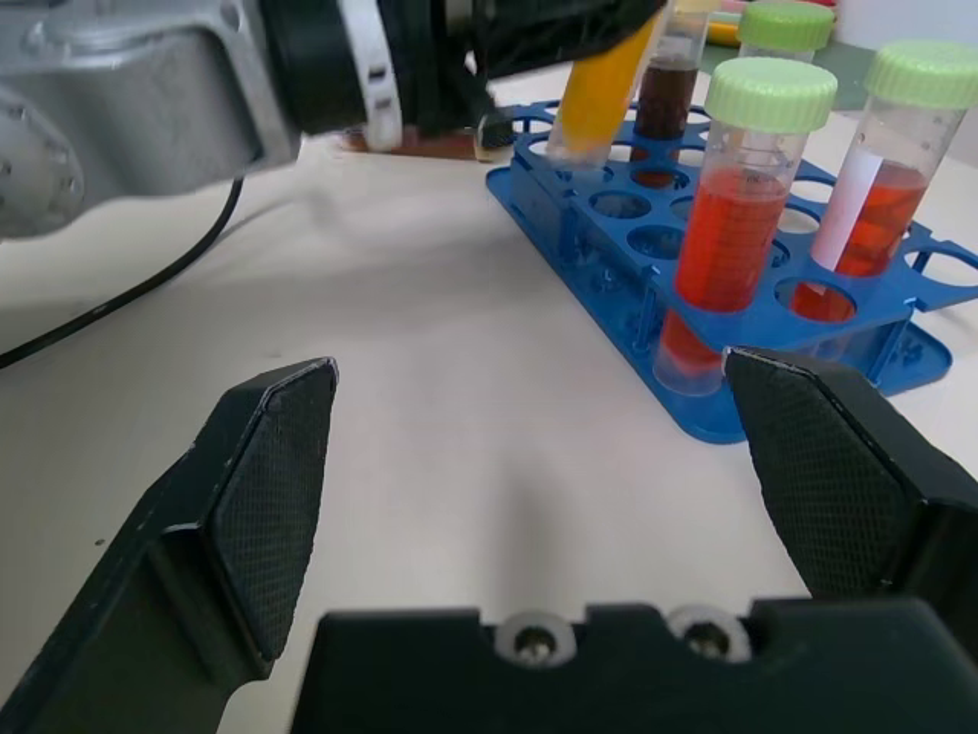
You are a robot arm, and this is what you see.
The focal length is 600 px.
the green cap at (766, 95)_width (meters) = 0.032
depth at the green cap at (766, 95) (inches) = 6.3
